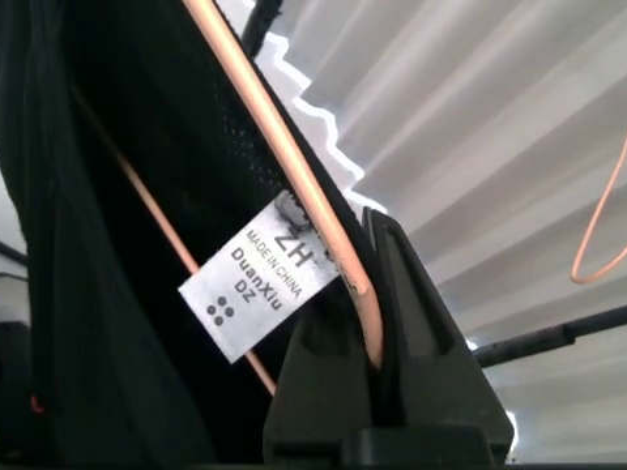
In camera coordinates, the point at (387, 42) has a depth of 1.3 m.
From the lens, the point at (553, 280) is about 1.1 m away.
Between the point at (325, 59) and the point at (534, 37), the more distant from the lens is the point at (325, 59).
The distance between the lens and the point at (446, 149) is 1.2 m.
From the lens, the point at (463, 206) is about 1.2 m away.
